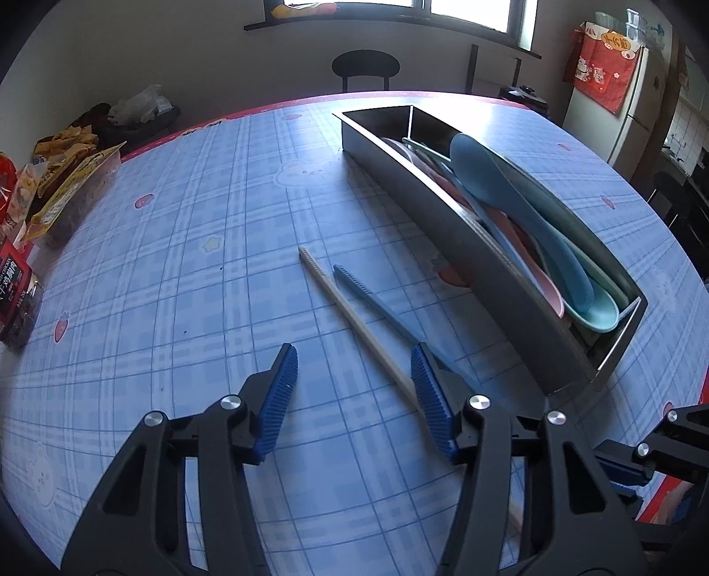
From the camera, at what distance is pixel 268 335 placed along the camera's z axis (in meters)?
0.14

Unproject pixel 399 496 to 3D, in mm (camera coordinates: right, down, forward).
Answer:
(19, 90, 89)

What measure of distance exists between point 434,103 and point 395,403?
45.7 centimetres

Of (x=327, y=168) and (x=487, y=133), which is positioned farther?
(x=487, y=133)

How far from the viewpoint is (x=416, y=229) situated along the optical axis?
0.596 ft

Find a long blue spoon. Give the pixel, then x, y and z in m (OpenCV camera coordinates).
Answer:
(509,194), at (0.099, -0.057, 0.147)

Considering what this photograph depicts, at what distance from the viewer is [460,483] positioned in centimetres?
9.0

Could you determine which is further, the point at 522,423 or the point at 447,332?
the point at 447,332

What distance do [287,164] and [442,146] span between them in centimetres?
15.0

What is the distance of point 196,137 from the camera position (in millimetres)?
313

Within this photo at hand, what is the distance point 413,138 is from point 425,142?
22 mm

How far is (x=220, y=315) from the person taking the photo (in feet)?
0.47

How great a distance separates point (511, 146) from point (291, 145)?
0.28 meters

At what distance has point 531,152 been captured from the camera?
0.28 meters

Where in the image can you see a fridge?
(633, 101)

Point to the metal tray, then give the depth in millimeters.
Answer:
(469, 256), 139 millimeters

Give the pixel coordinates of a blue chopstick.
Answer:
(376, 303)

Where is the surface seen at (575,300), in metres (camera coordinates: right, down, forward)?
(0.134, 0.010, 0.125)

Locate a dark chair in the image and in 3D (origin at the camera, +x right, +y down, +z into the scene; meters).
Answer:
(365, 67), at (0.040, -0.788, 0.761)

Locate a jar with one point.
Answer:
(13, 287)

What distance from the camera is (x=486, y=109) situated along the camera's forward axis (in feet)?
1.26

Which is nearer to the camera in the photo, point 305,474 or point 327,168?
point 305,474

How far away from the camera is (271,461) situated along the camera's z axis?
9.8cm
